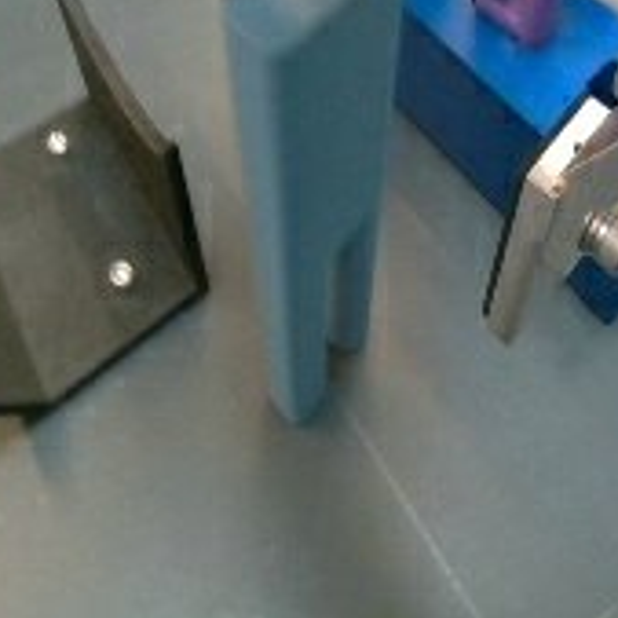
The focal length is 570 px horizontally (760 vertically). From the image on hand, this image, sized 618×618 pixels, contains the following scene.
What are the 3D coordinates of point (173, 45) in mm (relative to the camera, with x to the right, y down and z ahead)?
(-81, -119, 343)

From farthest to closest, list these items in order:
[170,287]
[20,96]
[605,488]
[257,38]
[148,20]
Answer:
[148,20], [20,96], [170,287], [605,488], [257,38]

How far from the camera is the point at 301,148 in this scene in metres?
0.144

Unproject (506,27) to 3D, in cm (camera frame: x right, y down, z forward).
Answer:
(9.7, -10.4, 26.9)

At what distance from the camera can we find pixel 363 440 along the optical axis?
24.4 centimetres

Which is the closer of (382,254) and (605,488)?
(605,488)

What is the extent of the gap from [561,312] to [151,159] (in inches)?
7.57

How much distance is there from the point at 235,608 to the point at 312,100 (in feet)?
0.492

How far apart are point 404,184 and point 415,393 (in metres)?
0.090

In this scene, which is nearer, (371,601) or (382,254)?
(371,601)

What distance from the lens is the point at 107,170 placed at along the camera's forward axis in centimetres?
29.6

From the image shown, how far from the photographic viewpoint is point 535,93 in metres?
0.253

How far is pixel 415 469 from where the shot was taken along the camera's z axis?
0.238 metres

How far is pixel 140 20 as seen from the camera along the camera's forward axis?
0.353 m

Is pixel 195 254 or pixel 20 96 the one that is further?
pixel 20 96

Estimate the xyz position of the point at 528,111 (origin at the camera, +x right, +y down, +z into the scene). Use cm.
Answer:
(9.9, -6.7, 24.8)

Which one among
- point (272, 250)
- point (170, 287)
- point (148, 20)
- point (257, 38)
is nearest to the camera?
point (257, 38)

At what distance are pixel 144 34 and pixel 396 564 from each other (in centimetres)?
27.1

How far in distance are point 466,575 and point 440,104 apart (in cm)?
17.2

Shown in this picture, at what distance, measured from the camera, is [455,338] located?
262mm

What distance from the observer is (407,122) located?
0.315m

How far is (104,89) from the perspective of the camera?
0.265 meters

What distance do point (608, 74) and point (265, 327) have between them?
0.195m
